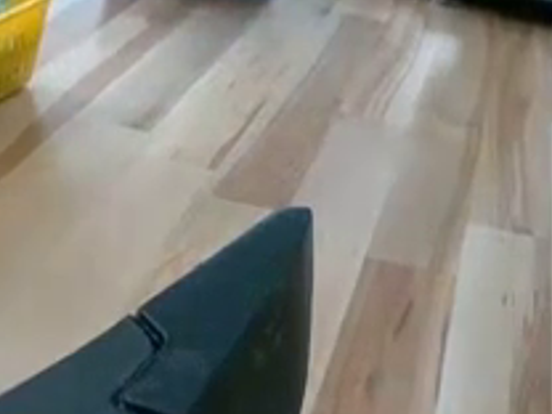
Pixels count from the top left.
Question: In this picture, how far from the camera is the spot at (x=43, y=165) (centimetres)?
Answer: 44.2

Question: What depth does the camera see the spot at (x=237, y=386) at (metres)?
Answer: 0.072

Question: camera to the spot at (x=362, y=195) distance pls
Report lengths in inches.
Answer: 17.6

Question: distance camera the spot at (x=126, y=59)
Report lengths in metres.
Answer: 0.553

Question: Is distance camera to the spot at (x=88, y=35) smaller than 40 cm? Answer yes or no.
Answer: no

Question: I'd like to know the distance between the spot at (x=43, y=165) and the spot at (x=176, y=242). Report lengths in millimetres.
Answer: 90

